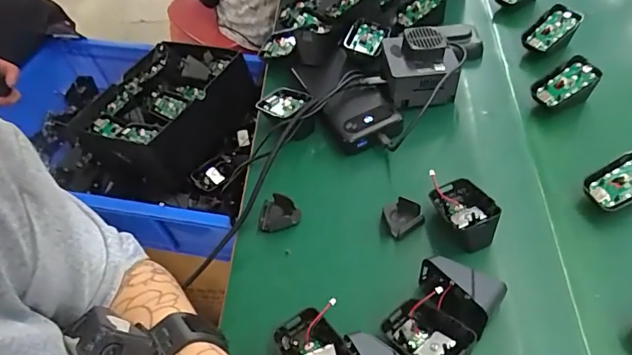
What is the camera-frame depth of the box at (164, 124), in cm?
78.5
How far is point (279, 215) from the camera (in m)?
0.44
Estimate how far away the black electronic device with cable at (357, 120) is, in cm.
50.8
